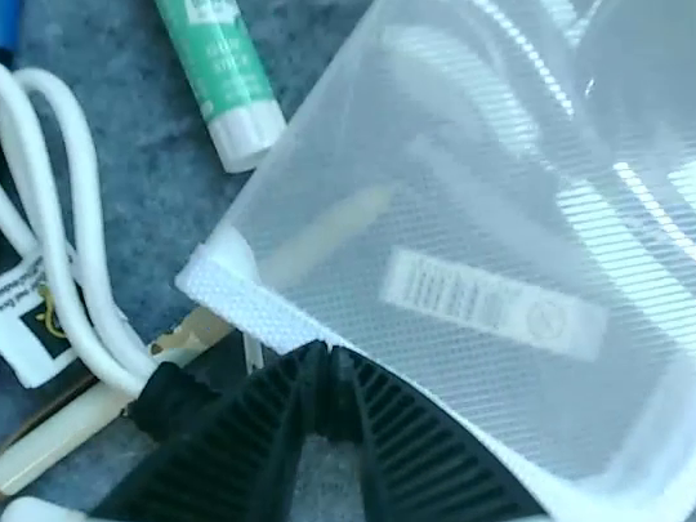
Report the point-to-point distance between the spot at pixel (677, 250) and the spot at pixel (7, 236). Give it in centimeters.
18 cm.
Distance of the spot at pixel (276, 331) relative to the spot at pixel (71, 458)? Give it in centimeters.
7 cm.
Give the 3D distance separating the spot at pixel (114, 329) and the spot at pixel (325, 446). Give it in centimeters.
7 cm.
